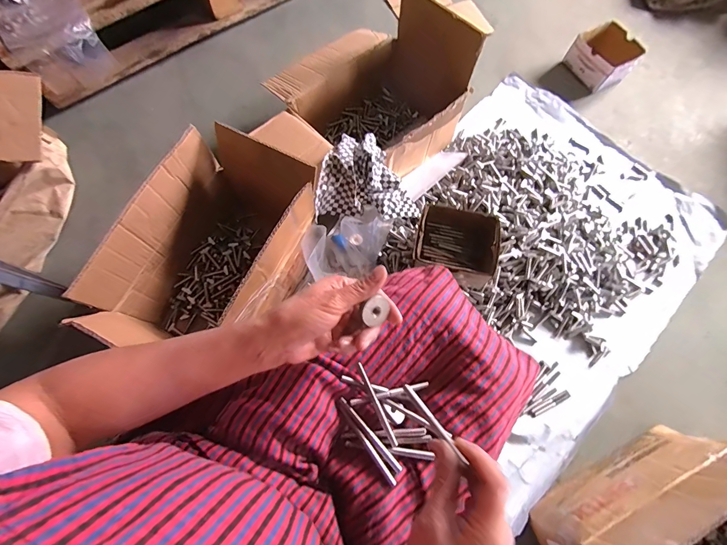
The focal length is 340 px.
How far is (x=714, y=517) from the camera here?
0.45 m

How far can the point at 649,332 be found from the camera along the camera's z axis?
80.2 centimetres

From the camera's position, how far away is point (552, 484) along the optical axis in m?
0.68

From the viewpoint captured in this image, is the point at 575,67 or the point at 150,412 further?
the point at 575,67

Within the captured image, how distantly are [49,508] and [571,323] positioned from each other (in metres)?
0.88

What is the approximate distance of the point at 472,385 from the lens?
37.9 cm

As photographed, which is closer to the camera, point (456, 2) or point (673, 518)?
point (673, 518)

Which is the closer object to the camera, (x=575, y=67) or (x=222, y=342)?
(x=222, y=342)

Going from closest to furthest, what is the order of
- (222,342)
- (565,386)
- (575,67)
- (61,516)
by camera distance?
(61,516) → (222,342) → (565,386) → (575,67)

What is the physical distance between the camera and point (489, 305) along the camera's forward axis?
743mm

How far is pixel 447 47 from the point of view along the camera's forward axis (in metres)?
0.74

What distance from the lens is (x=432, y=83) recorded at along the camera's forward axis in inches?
32.50

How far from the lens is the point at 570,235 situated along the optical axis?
78.7 centimetres

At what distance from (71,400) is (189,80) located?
1.06 meters

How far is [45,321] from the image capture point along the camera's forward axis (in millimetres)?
795

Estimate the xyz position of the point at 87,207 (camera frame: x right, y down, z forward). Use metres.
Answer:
(-0.719, -0.168, 0.892)

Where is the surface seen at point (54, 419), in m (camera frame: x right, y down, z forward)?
(-0.249, 0.119, 0.276)

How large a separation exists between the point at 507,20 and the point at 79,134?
1334 mm

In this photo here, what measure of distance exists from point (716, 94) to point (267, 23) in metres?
1.41

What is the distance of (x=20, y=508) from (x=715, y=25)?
77.13 inches

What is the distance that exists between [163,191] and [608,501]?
91.6 centimetres

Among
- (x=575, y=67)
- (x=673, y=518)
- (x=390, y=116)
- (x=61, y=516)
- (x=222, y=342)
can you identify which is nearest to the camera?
(x=61, y=516)

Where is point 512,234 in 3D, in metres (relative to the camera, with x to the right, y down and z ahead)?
(0.335, -0.086, 0.768)
